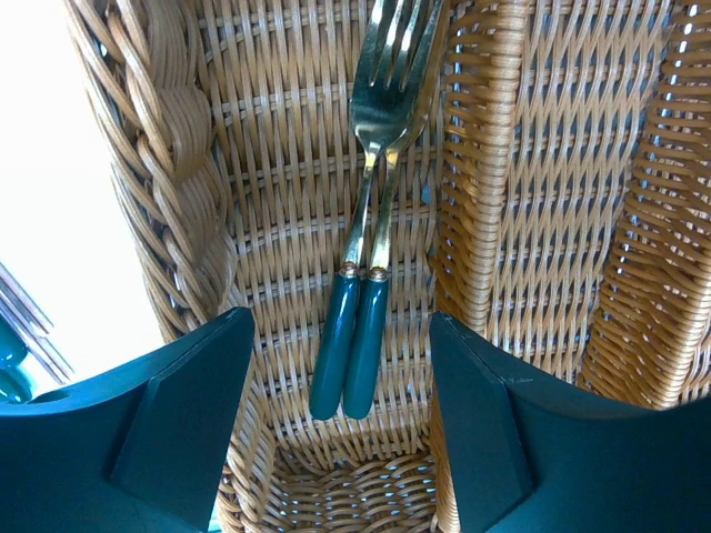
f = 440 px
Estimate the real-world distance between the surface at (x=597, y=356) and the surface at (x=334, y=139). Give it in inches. 7 inches.
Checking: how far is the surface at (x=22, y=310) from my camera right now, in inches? 7 inches.
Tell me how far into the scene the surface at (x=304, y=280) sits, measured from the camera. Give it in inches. 7 inches.
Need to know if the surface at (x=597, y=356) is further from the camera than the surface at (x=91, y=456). Yes.
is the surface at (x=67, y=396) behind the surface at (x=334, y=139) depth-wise No.
